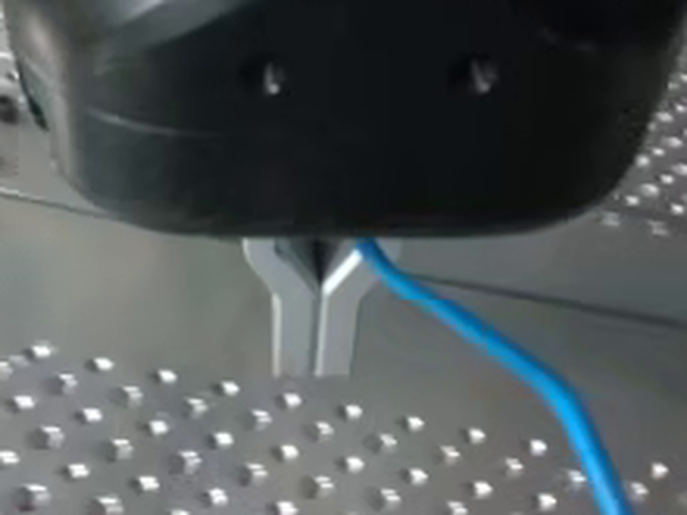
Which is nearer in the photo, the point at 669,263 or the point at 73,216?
the point at 73,216

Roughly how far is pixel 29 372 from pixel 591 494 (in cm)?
17.7

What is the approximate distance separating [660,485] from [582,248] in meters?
0.109

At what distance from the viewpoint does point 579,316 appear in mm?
360

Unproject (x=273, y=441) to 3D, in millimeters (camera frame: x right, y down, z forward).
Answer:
(-21, 56, 283)

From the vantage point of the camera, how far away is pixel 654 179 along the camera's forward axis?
0.435 metres

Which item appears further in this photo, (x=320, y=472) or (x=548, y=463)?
(x=548, y=463)

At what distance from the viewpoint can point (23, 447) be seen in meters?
0.258

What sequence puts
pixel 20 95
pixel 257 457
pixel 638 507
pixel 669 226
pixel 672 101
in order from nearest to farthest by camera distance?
1. pixel 257 457
2. pixel 638 507
3. pixel 20 95
4. pixel 669 226
5. pixel 672 101

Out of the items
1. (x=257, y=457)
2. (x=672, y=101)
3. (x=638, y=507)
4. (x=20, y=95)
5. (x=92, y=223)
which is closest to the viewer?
(x=257, y=457)

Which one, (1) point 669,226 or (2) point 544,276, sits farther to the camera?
(1) point 669,226

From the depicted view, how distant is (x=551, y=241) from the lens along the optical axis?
387 millimetres

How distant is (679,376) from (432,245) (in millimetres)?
98

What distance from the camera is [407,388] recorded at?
1.028ft

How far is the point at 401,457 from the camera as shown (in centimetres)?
29.2

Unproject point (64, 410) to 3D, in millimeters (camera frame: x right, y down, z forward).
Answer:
(-82, 45, 271)

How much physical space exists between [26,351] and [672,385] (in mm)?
221

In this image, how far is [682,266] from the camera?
396mm

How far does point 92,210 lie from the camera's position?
0.334m

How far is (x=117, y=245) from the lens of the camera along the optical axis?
0.326 meters

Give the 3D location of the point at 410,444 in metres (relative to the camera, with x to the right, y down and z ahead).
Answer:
(0.021, 0.058, 0.297)

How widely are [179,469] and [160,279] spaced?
7.7 centimetres

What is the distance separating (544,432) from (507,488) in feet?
0.094
